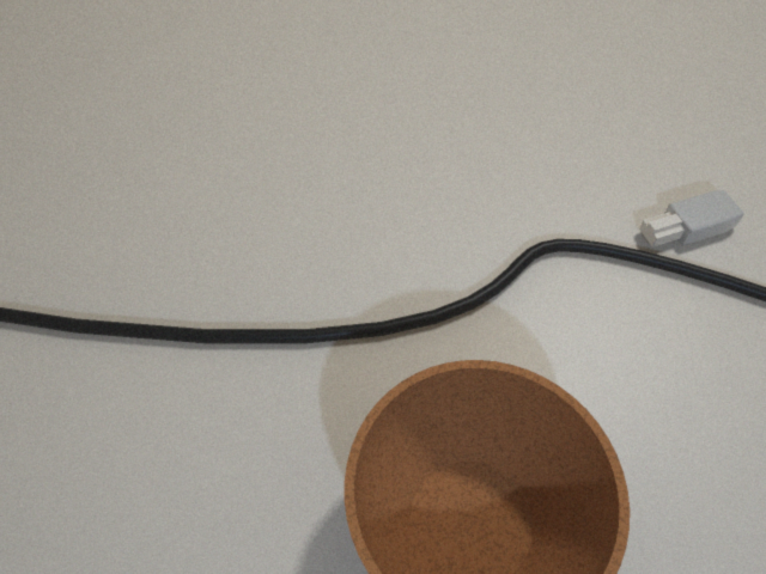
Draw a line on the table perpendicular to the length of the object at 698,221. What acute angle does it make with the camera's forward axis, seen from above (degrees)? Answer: approx. 20°
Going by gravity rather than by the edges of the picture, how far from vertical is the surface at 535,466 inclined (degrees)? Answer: approx. 34°
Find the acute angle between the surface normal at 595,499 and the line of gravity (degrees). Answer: approx. 73°
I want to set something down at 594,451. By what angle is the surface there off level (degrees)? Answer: approx. 82°
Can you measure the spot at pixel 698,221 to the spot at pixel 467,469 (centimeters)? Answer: approx. 16 cm
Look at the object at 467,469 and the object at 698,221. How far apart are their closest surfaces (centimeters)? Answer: approx. 12 cm
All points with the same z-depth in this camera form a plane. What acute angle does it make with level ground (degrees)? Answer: approx. 34°
